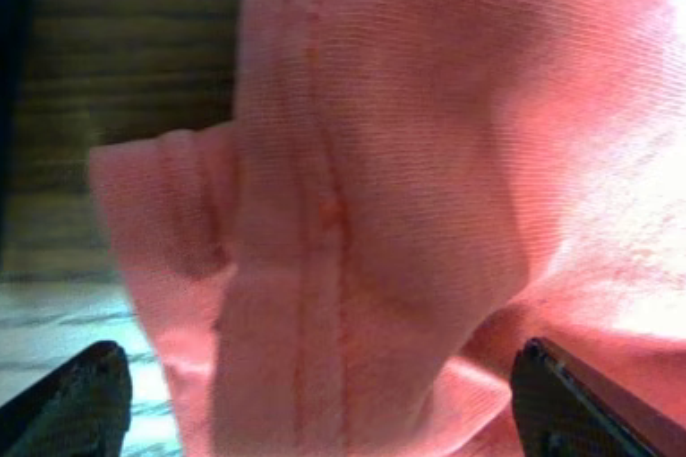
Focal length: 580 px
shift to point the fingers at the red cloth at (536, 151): 1.5 inches right, then 1.2 inches up
